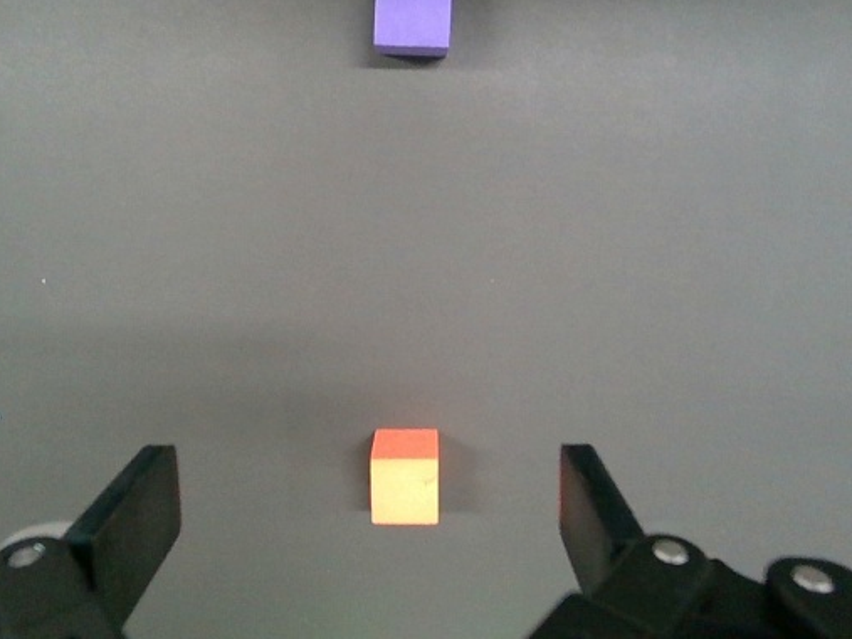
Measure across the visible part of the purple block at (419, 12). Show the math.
Actual span ≈ 6.3 cm
Opposite edges: (374, 10), (453, 15)
Span in pixels = √((453 - 374)² + (15 - 10)²) = 79 px
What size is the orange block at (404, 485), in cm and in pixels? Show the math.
Actual span ≈ 8.4 cm
Opposite edges: (404, 429), (404, 525)
Span in pixels = 525 - 429 = 96 px
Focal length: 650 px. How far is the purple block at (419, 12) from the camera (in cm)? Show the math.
Distance = focal length × actual span / span in pixels = 650 × 6.3 / 79 = 51.8 cm
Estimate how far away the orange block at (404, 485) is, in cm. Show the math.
Distance = focal length × actual span / span in pixels = 650 × 8.4 / 96 = 56.9 cm
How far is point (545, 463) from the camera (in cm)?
62.6
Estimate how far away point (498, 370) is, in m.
0.616
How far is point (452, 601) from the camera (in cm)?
64.9
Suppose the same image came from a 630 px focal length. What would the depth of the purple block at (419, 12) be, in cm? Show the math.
Distance = focal length × actual span / span in pixels = 630 × 6.3 / 79 = 50.2 cm
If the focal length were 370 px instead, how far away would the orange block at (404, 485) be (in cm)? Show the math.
Distance = focal length × actual span / span in pixels = 370 × 8.4 / 96 = 32.4 cm
